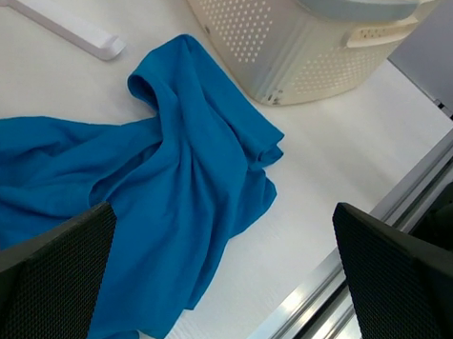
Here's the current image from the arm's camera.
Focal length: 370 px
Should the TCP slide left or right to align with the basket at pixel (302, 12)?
Right
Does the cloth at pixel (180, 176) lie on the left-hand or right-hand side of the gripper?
Left
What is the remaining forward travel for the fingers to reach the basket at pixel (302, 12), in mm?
Roughly 287 millimetres
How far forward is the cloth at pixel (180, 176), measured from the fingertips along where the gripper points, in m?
Roughly 0.148 metres
